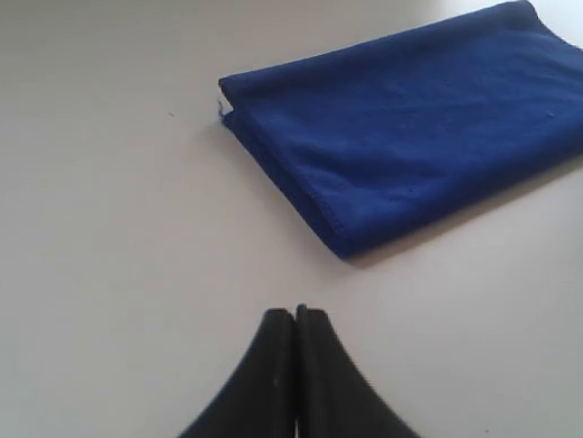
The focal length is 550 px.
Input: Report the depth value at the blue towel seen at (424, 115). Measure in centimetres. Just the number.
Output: 36.5
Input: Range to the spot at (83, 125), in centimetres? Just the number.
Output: 35.6
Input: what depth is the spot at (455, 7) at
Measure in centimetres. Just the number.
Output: 51.1
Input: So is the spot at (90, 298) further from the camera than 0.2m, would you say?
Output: Yes
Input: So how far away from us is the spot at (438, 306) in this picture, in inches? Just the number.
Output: 10.4
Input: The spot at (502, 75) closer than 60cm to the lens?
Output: Yes
